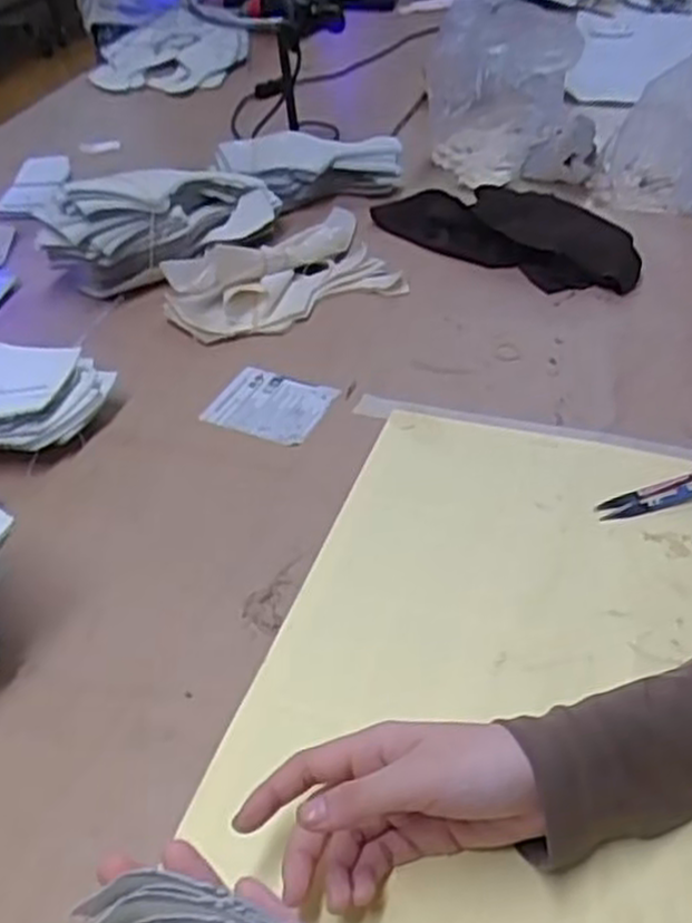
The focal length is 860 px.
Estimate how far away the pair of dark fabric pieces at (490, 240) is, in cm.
82.5
